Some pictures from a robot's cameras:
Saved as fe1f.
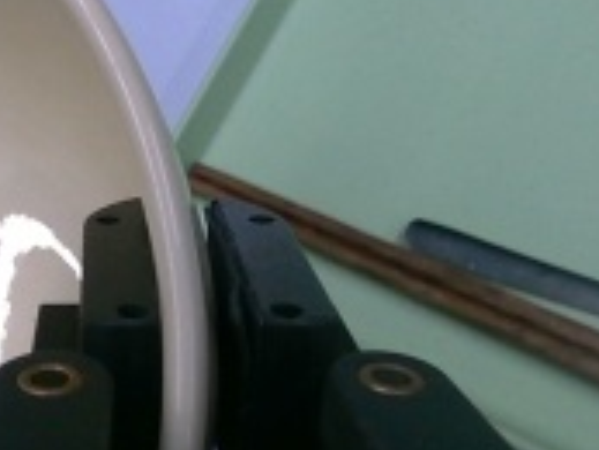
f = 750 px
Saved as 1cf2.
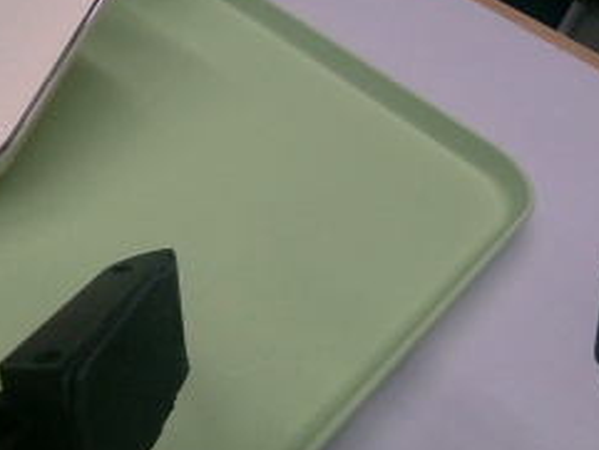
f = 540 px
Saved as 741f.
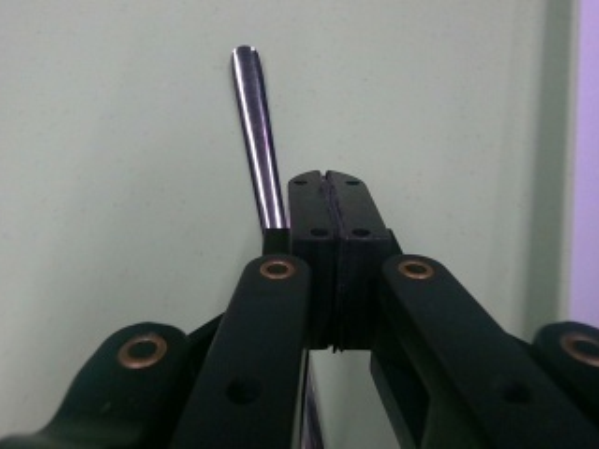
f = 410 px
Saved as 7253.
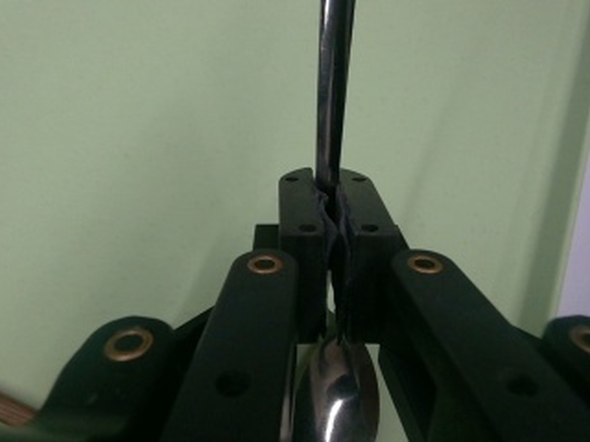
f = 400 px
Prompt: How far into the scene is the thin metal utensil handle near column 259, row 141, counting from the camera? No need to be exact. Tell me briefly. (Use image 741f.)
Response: Somewhere near 13 centimeters.

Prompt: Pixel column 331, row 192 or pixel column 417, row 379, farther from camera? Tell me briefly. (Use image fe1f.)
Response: Pixel column 331, row 192 sits farther back.

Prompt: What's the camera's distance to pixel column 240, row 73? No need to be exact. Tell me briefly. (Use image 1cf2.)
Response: It's 27 centimeters away.

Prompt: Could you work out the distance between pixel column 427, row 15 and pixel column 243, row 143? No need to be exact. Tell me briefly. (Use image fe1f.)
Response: approx 7 centimeters

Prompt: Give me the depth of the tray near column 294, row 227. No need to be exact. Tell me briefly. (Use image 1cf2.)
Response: It's about 20 centimeters away.

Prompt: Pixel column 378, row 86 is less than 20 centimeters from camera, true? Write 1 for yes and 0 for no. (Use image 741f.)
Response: 1

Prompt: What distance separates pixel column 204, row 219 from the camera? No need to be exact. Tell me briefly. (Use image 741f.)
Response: Around 13 centimeters.

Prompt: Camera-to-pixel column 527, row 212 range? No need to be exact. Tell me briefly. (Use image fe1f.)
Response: 22 centimeters.

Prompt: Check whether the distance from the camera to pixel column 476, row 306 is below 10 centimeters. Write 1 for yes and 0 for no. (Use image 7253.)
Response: 1

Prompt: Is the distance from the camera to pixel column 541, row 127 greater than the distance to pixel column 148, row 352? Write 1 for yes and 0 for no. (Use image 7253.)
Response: 1

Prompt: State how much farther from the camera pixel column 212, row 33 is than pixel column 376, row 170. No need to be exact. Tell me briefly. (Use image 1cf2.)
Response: Close to 5 centimeters.

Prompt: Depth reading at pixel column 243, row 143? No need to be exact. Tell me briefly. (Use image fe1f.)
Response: That's 24 centimeters.

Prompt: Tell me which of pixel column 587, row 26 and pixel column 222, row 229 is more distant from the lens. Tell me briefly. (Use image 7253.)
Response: Pixel column 587, row 26 is the more distant one.

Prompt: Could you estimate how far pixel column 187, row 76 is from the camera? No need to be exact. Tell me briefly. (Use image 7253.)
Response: Maybe 17 centimeters.

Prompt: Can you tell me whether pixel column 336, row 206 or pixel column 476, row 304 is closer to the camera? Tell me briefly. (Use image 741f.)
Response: Pretty sure it's pixel column 476, row 304.

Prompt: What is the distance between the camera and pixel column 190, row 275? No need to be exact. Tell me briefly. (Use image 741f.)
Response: The camera is 12 centimeters from pixel column 190, row 275.

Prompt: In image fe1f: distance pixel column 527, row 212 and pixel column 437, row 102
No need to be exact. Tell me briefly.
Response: 4 centimeters

